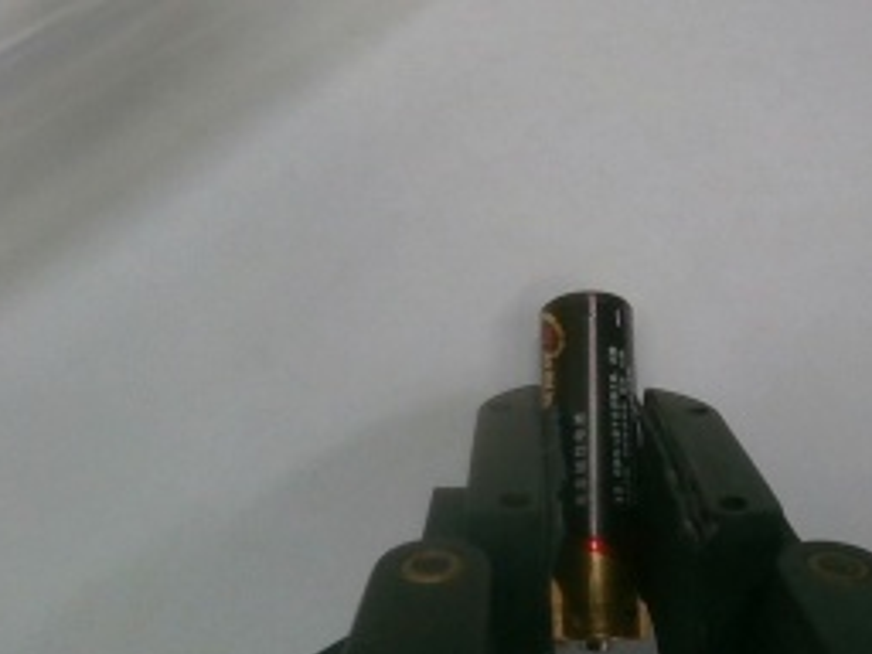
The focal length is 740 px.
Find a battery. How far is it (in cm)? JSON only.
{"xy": [587, 369], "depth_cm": 9.3}
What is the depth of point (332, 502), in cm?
11.0
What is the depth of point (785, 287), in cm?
13.1
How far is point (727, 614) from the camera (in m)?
0.075
